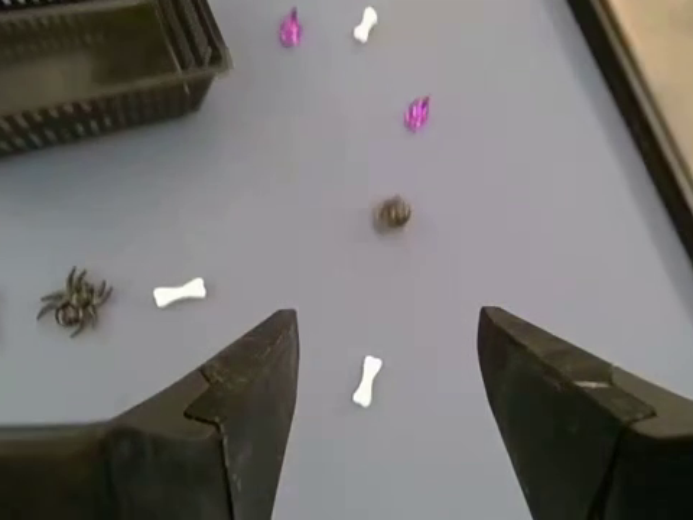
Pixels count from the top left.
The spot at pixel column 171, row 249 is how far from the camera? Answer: about 24.8 centimetres
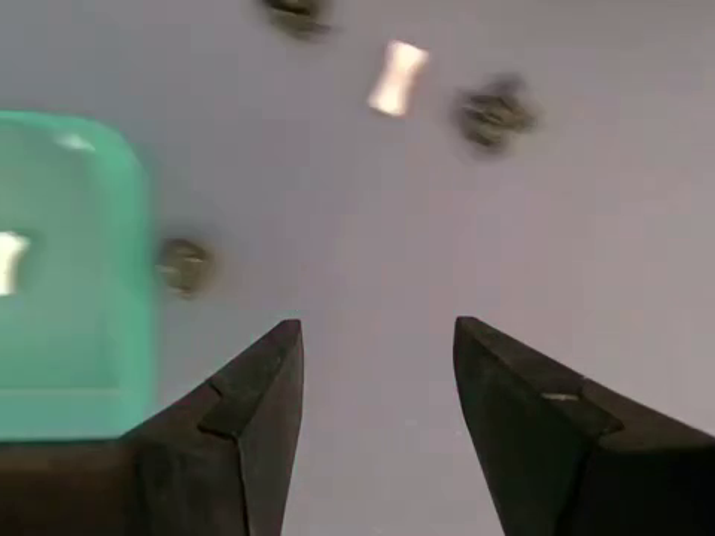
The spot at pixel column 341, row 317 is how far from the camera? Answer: about 20.7 centimetres
